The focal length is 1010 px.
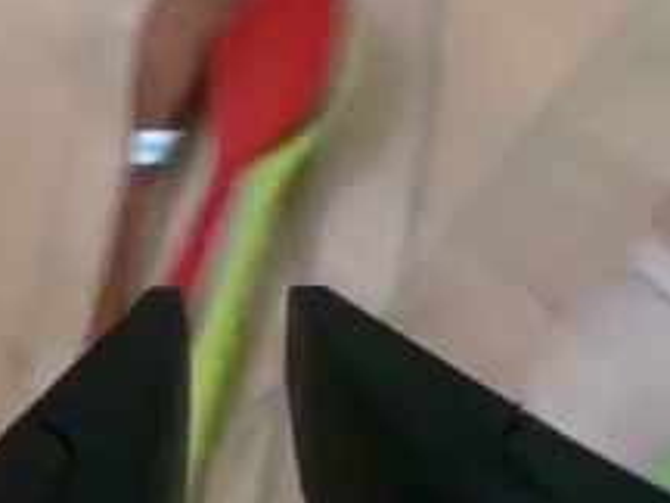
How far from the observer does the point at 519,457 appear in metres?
0.073

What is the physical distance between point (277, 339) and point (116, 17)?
6.14 inches

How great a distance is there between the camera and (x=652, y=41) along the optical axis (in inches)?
12.33

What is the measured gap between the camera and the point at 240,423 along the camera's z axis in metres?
0.339

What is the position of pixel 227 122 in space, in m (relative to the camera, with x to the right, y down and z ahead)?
(-0.037, -0.044, 0.342)

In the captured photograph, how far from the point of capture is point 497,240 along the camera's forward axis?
319 millimetres

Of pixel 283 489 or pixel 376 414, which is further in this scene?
pixel 283 489

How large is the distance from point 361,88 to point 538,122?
0.196ft

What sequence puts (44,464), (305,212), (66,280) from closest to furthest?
1. (44,464)
2. (305,212)
3. (66,280)

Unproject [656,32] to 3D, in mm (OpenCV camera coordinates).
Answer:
(92, -65, 313)

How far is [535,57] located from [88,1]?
19.0 cm

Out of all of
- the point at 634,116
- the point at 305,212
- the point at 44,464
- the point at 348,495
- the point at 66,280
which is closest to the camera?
the point at 44,464

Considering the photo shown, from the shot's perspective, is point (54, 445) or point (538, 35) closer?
point (54, 445)

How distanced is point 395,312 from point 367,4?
0.354 ft

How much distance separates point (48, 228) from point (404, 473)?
340 millimetres

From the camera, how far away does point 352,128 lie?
13.58 inches

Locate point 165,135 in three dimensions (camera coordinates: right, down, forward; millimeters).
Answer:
(-61, -41, 356)

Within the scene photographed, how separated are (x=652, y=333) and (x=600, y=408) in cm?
2.5

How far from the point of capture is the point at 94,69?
1.311 feet

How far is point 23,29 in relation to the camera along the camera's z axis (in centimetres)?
42.3

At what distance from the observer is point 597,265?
0.306m

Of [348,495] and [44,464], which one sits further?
[348,495]

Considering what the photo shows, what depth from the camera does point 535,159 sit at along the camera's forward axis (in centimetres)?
32.0
